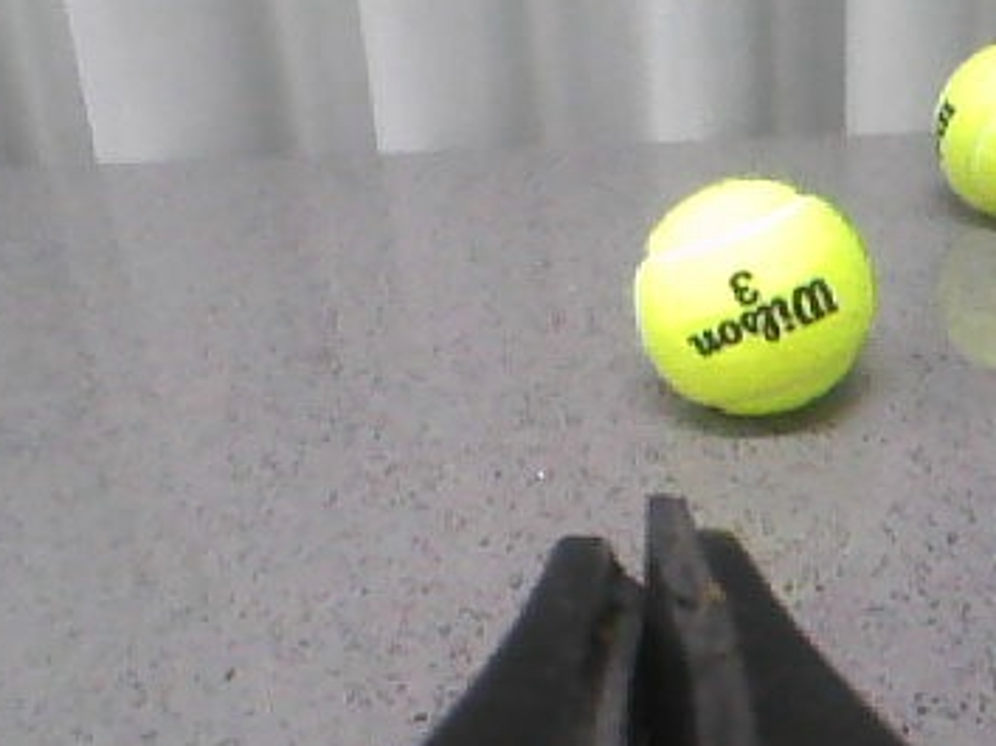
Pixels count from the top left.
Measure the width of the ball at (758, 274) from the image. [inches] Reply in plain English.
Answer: Width-wise, the ball at (758, 274) comes in at 2.7 inches.
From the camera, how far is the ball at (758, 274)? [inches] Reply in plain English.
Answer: The ball at (758, 274) has a depth from the camera of 15.2 inches.
